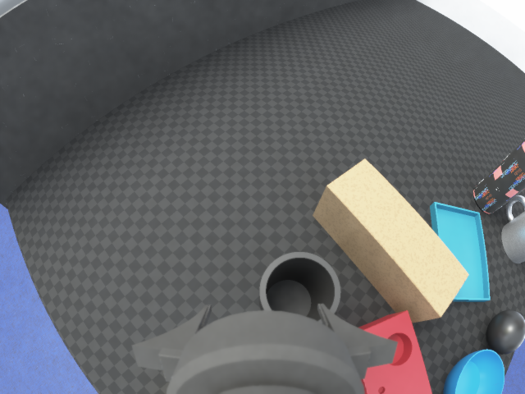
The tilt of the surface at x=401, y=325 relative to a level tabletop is 0 deg.
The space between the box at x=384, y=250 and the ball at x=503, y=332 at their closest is 3.7 inches.
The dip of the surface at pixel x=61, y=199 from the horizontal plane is 0 deg.
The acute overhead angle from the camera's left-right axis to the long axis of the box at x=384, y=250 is 53 deg.
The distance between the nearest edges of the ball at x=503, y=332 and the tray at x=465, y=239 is 0.9 inches.
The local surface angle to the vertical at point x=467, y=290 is 90 deg.
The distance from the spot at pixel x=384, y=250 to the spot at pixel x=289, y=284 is 3.9 inches.
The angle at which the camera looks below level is 61 deg.
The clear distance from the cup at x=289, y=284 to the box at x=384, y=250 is 2.1 inches.
